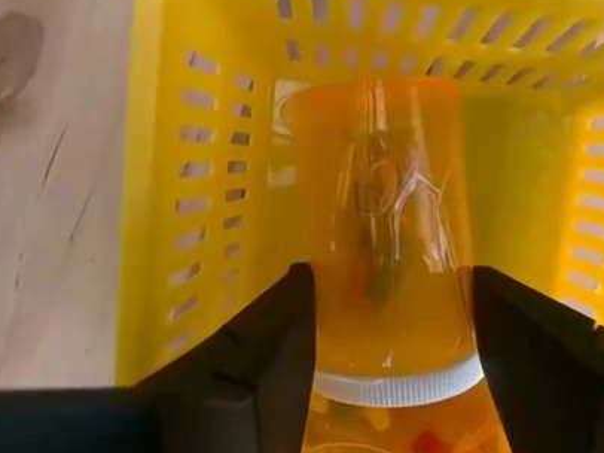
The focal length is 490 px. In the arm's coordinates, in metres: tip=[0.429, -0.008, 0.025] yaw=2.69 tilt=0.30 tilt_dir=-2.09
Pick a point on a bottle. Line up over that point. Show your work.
Bottle: pixel (390, 254)
Spot straight below the gripper: (402, 282)
Gap right in the image ≈ -0.003 m
Gap up in the image ≈ 0.007 m
Image right, in the arm's axes = (cos(yaw), sin(yaw)) = (cos(2.69), sin(2.69)) = (-0.900, 0.436)
Image up, in the arm's axes = (-sin(yaw), cos(yaw)) = (-0.436, -0.900)
Move = gap right × image right + gap up × image up = -0.003 × (-0.900, 0.436) + 0.007 × (-0.436, -0.900) = (0.000, -0.008) m
Target = tip + move = (0.429, -0.008) + (0.000, -0.008) = (0.429, -0.016) m
Distance to move = √(0.000² + (-0.008)²) = 0.008 m
Lined up before moving (within 0.02 m)? 0.008 < 0.02, so yes
